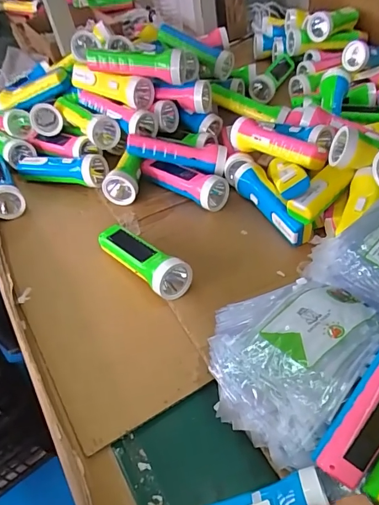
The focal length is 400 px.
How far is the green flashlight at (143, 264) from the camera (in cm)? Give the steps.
Opposite edges: (101, 232), (188, 290)
Actual size ≈ 14.4 cm
Size in pixels = sqrt((188 - 101)^2 + (290 - 232)^2) = 105 px
Distance from the camera = focal length * actual size / size in pixels = 400 * 14.4 / 105 = 54.9 cm
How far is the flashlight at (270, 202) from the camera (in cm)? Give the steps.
Opposite edges: (228, 159), (309, 240)
Actual size ≈ 17.9 cm
Size in pixels = sqrt((309 - 228)^2 + (240 - 159)^2) = 115 px
Distance from the camera = focal length * actual size / size in pixels = 400 * 17.9 / 115 = 62.3 cm
